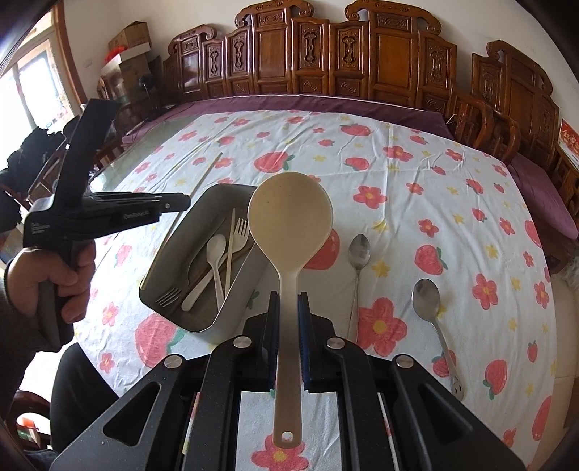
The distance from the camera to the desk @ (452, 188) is 34.5 cm.
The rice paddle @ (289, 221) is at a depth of 13.9 cm.
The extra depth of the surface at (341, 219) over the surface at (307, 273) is 4.8 cm.
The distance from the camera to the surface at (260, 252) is 26.3 cm.
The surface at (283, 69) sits 102.3 cm from the camera.
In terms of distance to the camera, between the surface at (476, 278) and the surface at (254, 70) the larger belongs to the surface at (254, 70).
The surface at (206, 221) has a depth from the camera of 33.1 cm.
